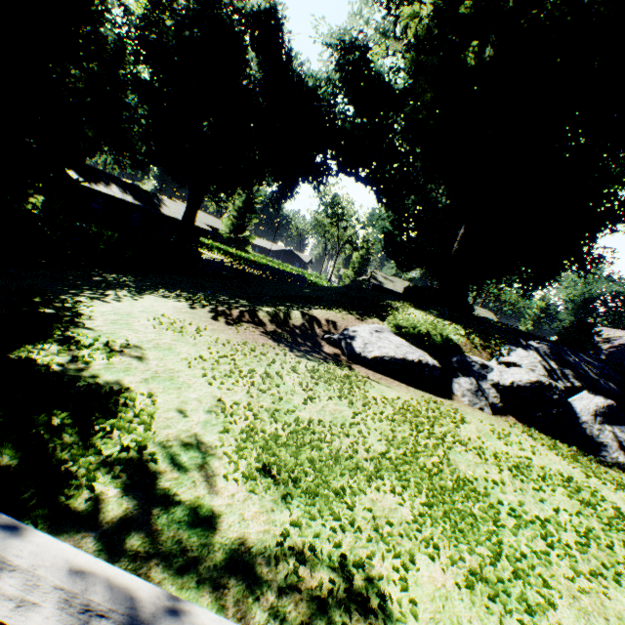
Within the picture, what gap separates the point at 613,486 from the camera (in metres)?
8.04

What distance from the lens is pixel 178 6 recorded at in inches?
1013

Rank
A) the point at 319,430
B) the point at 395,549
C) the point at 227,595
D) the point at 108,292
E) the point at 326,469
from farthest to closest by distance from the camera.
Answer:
the point at 108,292 → the point at 319,430 → the point at 326,469 → the point at 395,549 → the point at 227,595

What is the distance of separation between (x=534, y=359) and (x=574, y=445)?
3.21 metres

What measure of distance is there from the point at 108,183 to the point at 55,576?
43180 millimetres

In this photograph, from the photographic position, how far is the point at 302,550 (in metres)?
3.00

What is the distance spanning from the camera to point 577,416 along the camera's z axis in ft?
35.1

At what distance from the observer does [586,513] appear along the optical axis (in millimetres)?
6070

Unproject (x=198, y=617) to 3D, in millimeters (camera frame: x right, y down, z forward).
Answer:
(-548, 1471, 1506)

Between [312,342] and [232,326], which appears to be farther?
[312,342]

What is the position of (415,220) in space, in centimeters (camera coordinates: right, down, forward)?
(1294, -1159, 3925)

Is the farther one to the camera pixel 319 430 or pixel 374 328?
pixel 374 328

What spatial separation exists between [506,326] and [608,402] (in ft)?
32.3

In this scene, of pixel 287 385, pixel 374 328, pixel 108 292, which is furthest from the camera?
pixel 374 328

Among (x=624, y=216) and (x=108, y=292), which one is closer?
(x=108, y=292)

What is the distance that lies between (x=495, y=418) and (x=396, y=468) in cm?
722

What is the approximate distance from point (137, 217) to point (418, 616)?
47352 mm

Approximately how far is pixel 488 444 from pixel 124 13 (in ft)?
127

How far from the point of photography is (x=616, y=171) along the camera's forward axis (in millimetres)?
27984

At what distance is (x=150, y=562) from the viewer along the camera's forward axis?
2.48 m

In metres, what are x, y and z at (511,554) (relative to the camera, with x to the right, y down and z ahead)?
(2.56, 3.11, 4.02)

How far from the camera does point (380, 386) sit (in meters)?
9.46

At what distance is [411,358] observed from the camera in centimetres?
1109
